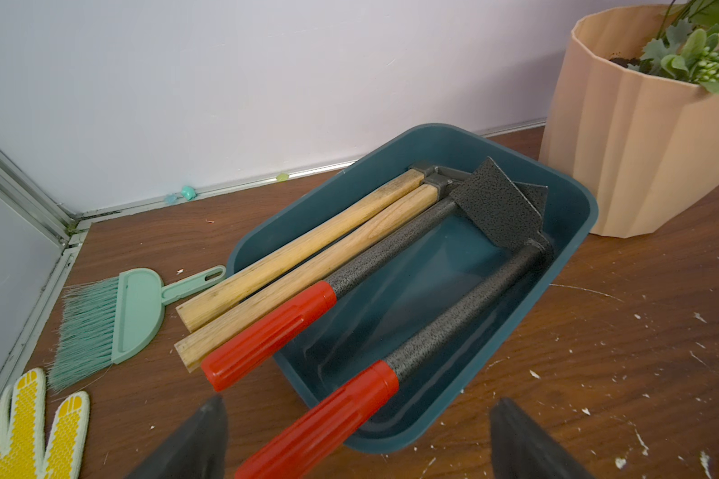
<question>How far away along the pointing direction is the red grip near <325, 427> from the gripper fingertips?</question>
<answer>Around 5.1 cm.</answer>
<question>Relative to my fingertips, how far to the side is the red grip near <325, 427>?</question>
<answer>1.8 cm left.</answer>
<question>Is the target, the dark speckled metal shaft near <413, 353>, left or right of where the fingers are?</question>
<answer>Right.</answer>
<question>Relative to the claw's center line in the wrist camera, how far up or down is the red grip near <325, 427>?</question>
<answer>9.2 cm down.</answer>
<question>From the tips of the fingers, how far forward along the approach axis is the dark speckled metal shaft near <413, 353>?</question>
<answer>Around 10.4 cm.</answer>
